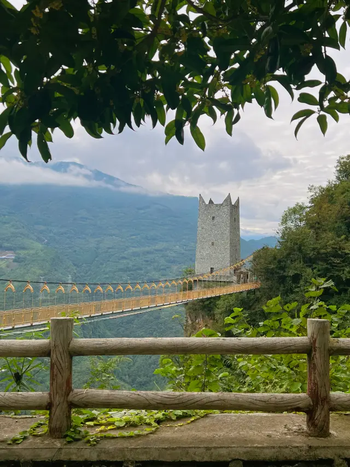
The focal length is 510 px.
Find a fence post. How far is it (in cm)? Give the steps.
Position in the image: (59, 375)
Endpoints: (58, 437), (62, 317)
Span in the image = √((62 − 58)² + (437 − 317)²) = 120 px
Actual span ≈ 110.0 cm
Distance from the camera = focal length × actual span ÷ span in the image = 510 × 110.0 ÷ 120 = 467.5 cm
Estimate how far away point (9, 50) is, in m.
3.51
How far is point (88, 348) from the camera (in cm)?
477.1
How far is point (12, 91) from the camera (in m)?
3.68
